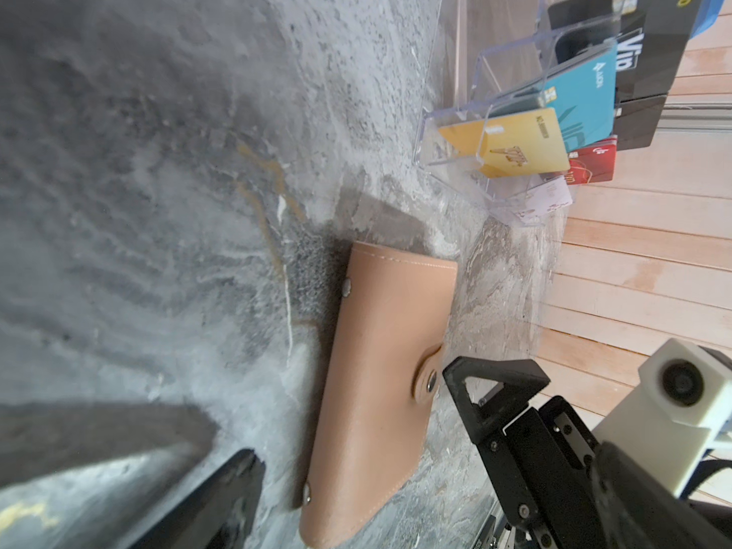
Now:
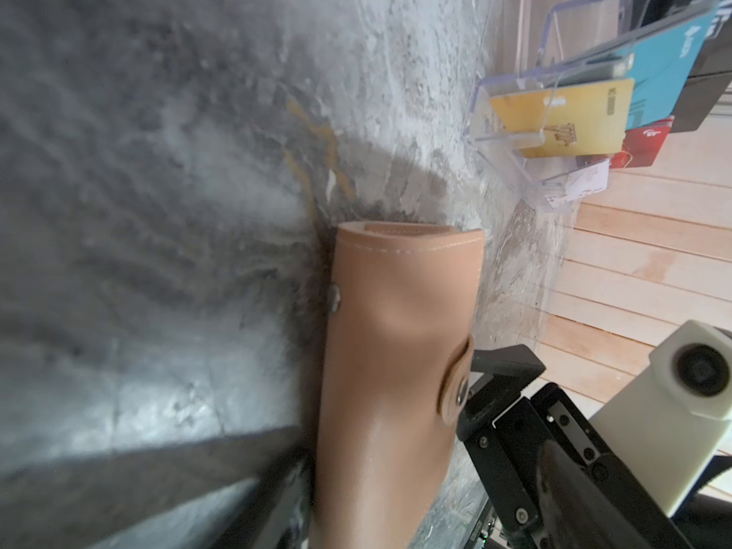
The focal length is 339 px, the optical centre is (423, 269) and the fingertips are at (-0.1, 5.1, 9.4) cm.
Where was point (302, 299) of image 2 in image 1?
[259, 304]
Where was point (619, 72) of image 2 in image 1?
[542, 102]
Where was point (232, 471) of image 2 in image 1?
[196, 449]
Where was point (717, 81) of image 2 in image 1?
[651, 103]
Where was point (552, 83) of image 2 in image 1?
[485, 114]
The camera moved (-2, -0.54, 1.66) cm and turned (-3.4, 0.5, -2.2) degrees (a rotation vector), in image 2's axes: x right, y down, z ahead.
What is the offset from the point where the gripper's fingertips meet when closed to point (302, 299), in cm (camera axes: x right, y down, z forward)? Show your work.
Match in image 1: (259, 304)
Lens distortion: small
With the camera's turn undone = (259, 304) rotated by (3.4, -0.5, 2.2) degrees = (255, 278)
Shift in x = 255 - 302 = -47 px
Pixels from centre = 255 - 423 = -168 px
Depth = (focal length * move right - pixels from centre * move ahead) / shift = (339 * (-2) - (-168) * 1.66) / (-47) = (-678 - (-278.88)) / (-47) = -399.12 / (-47) = 8.5 cm
Right of the camera = (x - centre x) * depth / focal length = (302 - 423) * 8.5 / 339 = -3.0 cm
Down from the camera = (y - centre y) * depth / focal length = (299 - 269) * 8.5 / 339 = 0.8 cm
Offset = (right, down, depth) - fingertips = (-3.0, 0.8, 8.5) - (-0.1, 5.1, 9.4) = (-2.9, -4.3, -0.9) cm
Between the fingers? no
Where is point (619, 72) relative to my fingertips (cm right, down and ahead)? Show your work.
Match in image 1: (542, 102)
Lens distortion: small
With the camera's turn undone = (542, 102) rotated by (3.4, -0.5, 2.2) degrees = (549, 82)
Shift in x = 549 - 619 = -70 px
Pixels from centre = 549 - 423 = 126 px
Depth = (focal length * move right - pixels from centre * move ahead) / shift = (339 * (-2) - 126 * 1.66) / (-70) = (-678 - 209.16) / (-70) = -887.16 / (-70) = 12.7 cm
Right of the camera ≈ 7.4 cm
Down from the camera ≈ -6.9 cm
Offset = (right, down, depth) - fingertips = (7.4, -6.9, 12.7) - (-0.1, 5.1, 9.4) = (7.5, -12.0, 3.3) cm
Between the fingers? no
